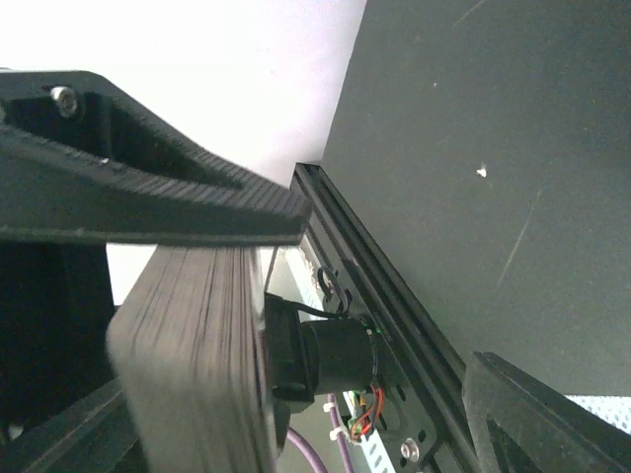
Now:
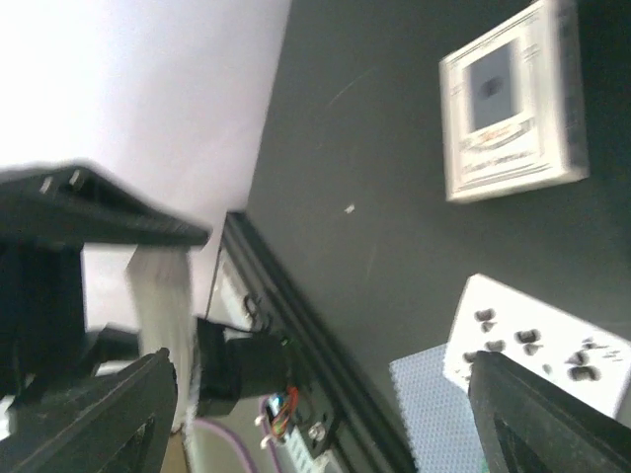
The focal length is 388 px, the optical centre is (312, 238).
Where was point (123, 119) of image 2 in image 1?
[184, 49]
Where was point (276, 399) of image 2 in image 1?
[351, 391]
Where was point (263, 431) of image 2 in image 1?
[332, 420]
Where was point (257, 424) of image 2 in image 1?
[325, 411]
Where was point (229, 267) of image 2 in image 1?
hidden
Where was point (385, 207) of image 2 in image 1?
[551, 171]
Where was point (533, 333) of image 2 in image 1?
out of view
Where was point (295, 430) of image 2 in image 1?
[375, 434]
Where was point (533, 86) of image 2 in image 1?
out of view
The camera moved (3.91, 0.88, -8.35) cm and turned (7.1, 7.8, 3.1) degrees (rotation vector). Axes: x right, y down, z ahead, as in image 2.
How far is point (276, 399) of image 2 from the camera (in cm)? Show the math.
In image 1: (351, 391)
Lens distortion: small
Corrected for the turn = (351, 391) rotated by (-7.1, -7.8, -3.1) degrees = (309, 448)
Parallax in y = 448 - 399 = 49 px
Pixels from centre = 448 - 238 = 210 px
Depth = (focal length × move down - pixels from centre × move ahead) / parallax = (388 × 0.88 - 210 × (-8.35)) / 49 = (341.44 - (-1753.5)) / 49 = 2094.94 / 49 = 42.8 cm
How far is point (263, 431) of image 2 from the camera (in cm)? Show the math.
In image 1: (332, 420)
Lens distortion: small
Corrected for the turn = (332, 420) rotated by (-7.1, -7.8, -3.1) degrees = (290, 483)
Parallax in y = 483 - 431 = 52 px
Pixels from centre = 483 - 238 = 245 px
Depth = (focal length × move down - pixels from centre × move ahead) / parallax = (388 × 0.88 - 245 × (-8.35)) / 52 = (341.44 - (-2045.75)) / 52 = 2387.19 / 52 = 45.9 cm
